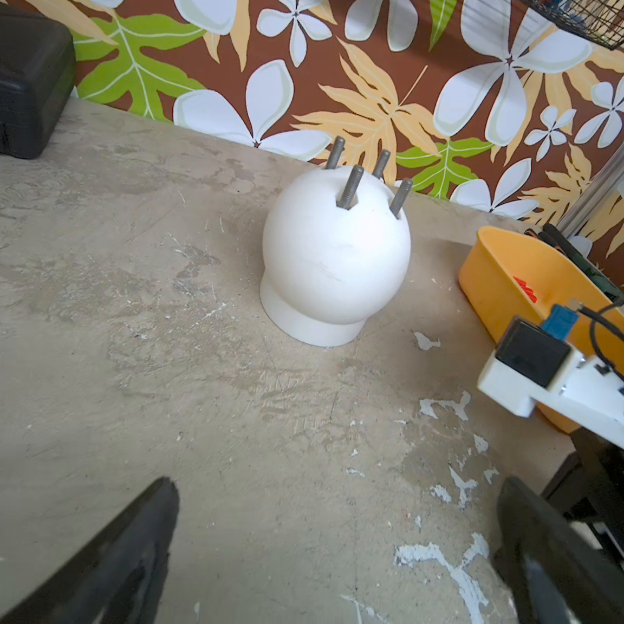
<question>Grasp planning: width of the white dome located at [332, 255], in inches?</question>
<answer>4.3 in</answer>
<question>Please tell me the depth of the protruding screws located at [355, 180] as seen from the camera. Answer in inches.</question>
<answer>9.5 in</answer>
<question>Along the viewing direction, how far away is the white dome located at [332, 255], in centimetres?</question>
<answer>24.1 cm</answer>
